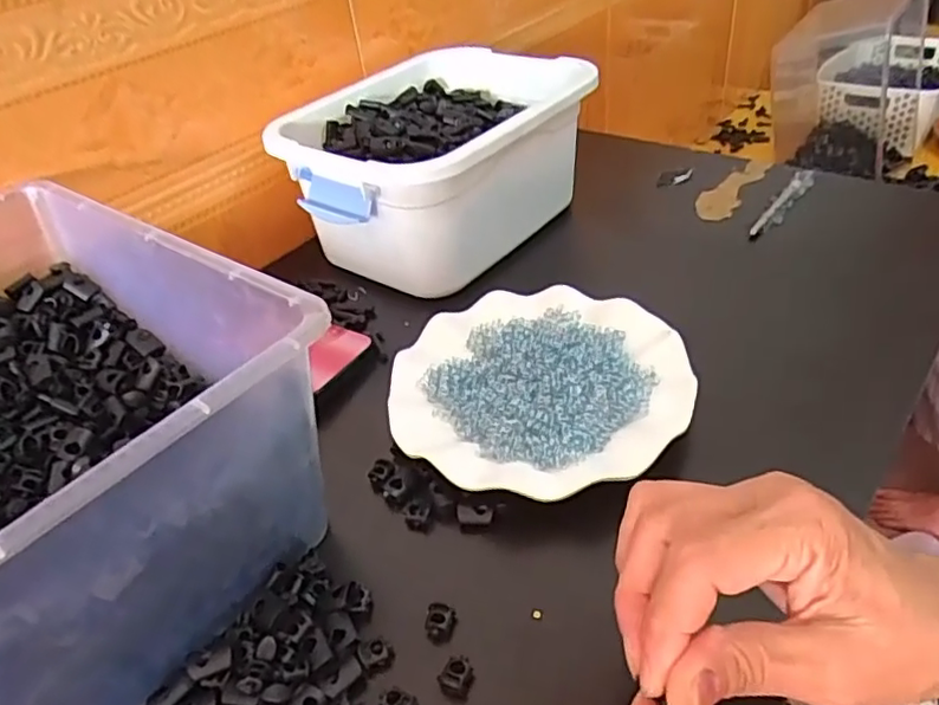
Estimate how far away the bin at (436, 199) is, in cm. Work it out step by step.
Endpoints: (263, 147), (577, 147)
Actual size ≈ 27.0 cm
Size in the image = 577 − 263 = 314 px
Focal length ≈ 690 px
Distance = focal length × actual size / size in the image = 690 × 27.0 / 314 = 59.3 cm
